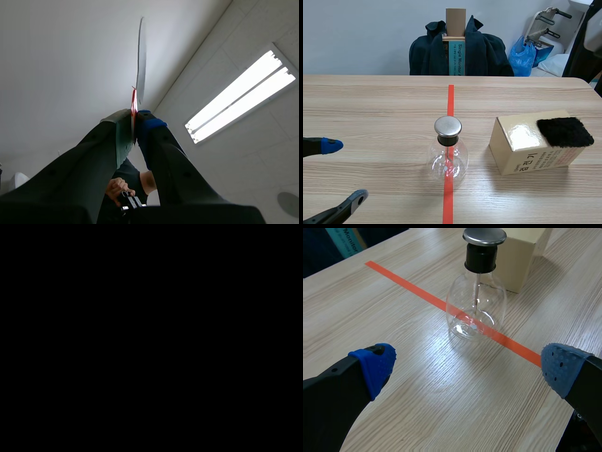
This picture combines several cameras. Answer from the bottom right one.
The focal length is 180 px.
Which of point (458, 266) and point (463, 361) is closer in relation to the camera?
point (463, 361)

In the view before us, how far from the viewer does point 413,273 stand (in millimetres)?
424

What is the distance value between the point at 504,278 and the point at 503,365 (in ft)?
0.61

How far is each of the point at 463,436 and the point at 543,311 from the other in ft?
0.86

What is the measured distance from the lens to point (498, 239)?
0.640 ft

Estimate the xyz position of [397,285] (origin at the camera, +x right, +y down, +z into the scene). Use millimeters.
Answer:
(-123, -127, 401)

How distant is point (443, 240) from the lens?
0.51 m

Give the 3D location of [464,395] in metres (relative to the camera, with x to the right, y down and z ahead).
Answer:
(0.014, 0.072, 0.252)

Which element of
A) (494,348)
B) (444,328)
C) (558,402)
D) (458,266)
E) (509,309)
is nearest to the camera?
(558,402)

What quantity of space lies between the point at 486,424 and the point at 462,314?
152mm

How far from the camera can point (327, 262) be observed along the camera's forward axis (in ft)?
1.57

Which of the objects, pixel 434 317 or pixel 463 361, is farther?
pixel 434 317

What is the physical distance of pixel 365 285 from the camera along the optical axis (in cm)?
40.6

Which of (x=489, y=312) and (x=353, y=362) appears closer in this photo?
(x=353, y=362)

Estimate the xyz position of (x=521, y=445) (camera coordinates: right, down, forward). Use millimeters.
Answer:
(80, 120, 215)

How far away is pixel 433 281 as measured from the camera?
405 mm

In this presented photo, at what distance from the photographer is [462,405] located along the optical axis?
245 millimetres

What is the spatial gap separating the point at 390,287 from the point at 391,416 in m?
0.27

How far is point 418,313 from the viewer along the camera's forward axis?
34.8 cm

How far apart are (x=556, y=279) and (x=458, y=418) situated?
14.20 inches

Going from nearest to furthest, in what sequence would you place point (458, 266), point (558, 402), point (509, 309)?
point (558, 402), point (509, 309), point (458, 266)

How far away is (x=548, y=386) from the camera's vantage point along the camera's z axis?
0.838ft

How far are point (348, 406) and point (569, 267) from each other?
0.51 m
